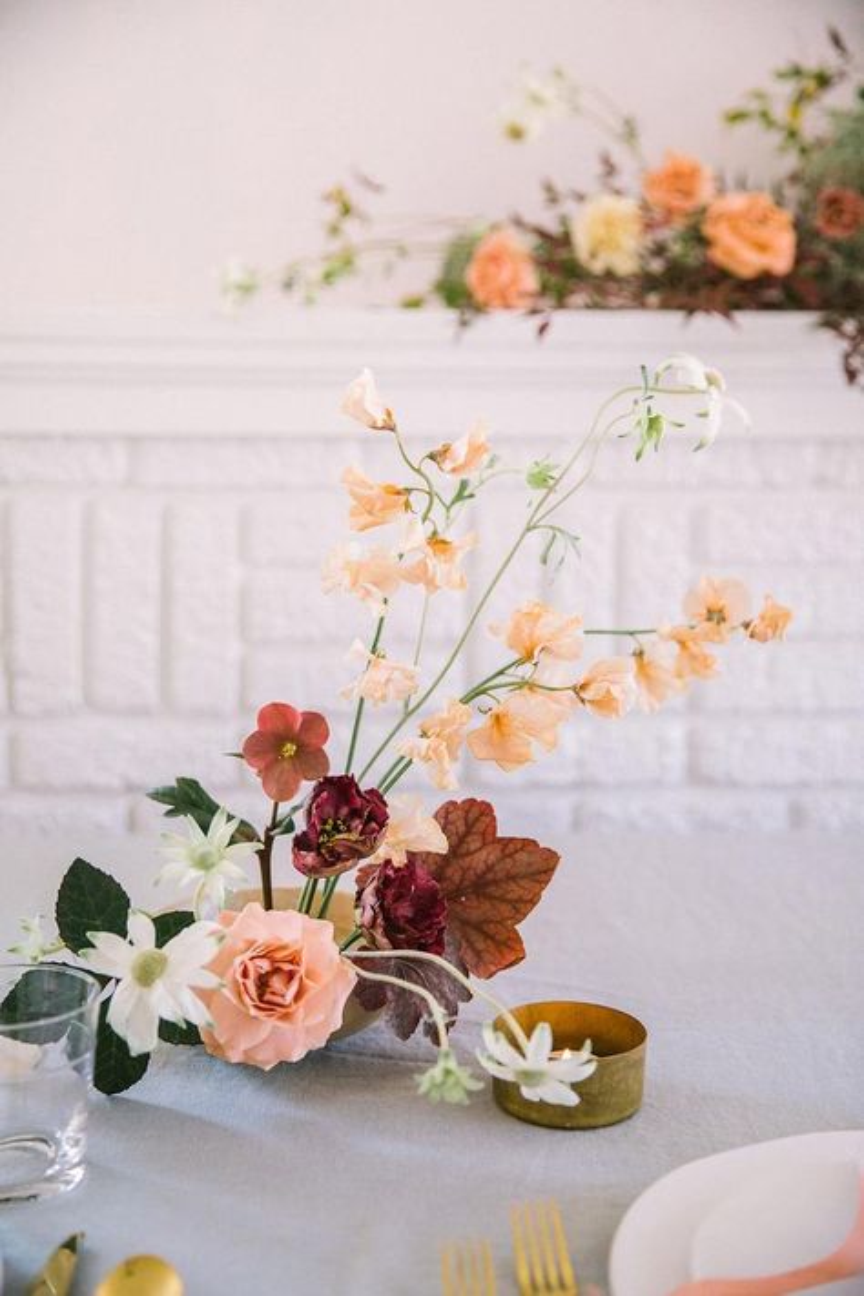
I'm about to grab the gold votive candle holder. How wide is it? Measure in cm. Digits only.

8.0

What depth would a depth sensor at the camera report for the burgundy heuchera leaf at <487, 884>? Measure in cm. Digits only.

109.1

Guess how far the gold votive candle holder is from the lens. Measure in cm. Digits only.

105.2

